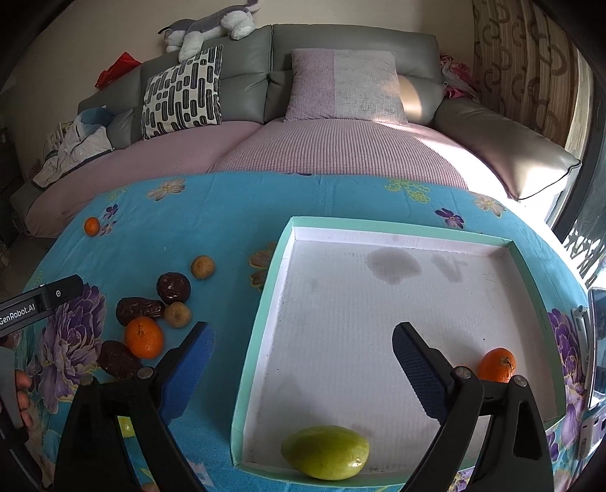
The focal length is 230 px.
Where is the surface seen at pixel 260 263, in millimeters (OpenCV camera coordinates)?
(-45, 3, 249)

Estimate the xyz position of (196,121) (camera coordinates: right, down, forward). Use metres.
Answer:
(-0.403, -0.531, 0.705)

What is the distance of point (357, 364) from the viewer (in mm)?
165

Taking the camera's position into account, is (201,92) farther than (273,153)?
Yes

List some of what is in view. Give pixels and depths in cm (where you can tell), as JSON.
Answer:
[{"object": "white tray", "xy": [265, 302], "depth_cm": 17.8}, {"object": "orange", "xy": [497, 365]}, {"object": "green fruit", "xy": [325, 452], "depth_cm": 9.8}]

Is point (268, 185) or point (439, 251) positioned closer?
point (439, 251)

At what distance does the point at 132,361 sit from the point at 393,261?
0.896ft

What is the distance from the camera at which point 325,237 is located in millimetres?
254

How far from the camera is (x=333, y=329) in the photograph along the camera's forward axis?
187 mm

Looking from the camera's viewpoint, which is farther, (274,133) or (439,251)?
(274,133)

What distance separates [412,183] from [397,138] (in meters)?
0.226

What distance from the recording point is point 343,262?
236 mm

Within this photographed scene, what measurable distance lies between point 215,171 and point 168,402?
0.519 meters

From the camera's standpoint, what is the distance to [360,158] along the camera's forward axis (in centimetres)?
42.6

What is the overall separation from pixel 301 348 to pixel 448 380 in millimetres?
130

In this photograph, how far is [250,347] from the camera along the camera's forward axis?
152 millimetres

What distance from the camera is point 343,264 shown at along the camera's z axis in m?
0.235

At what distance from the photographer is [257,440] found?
128 millimetres
